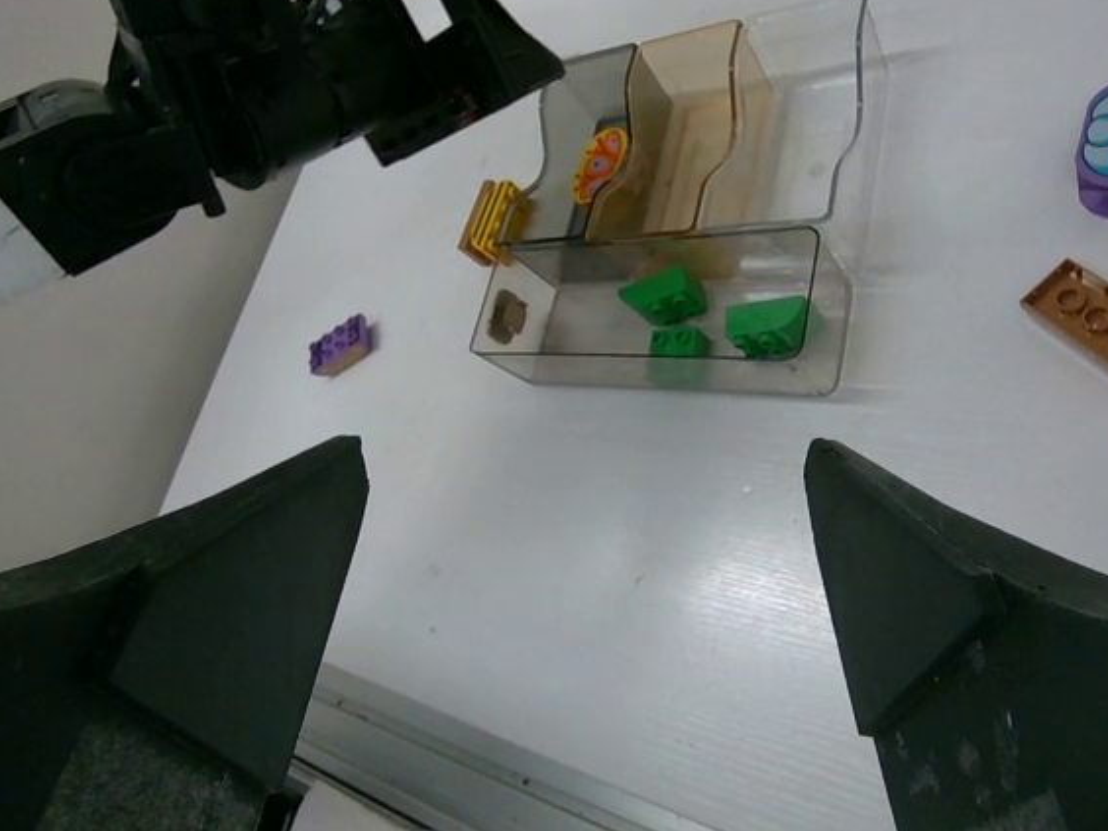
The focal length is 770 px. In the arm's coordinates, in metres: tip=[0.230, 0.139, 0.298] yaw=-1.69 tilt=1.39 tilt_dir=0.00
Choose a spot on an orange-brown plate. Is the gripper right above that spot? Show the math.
Orange-brown plate: pixel (1103, 319)
Spot straight below the gripper: (928, 635)
Error right in the image ≈ 0.108 m
Error up in the image ≈ 0.135 m
Image right, in the arm's axes = (cos(yaw), sin(yaw)) = (cos(-1.69), sin(-1.69)) = (-0.119, -0.993)
Image up, in the arm's axes = (-sin(yaw), cos(yaw)) = (0.993, -0.119)
Move = error right * image right + error up * image up = 0.108 * (-0.119, -0.993) + 0.135 * (0.993, -0.119) = (0.121, -0.123) m
Target = tip + move = (0.230, 0.139) + (0.121, -0.123) = (0.351, 0.016) m
Length of the move = sqrt(0.121^2 + (-0.123)^2) = 0.173 m
Lined up (within 0.02 m)? 0.173 >= 0.02, so no
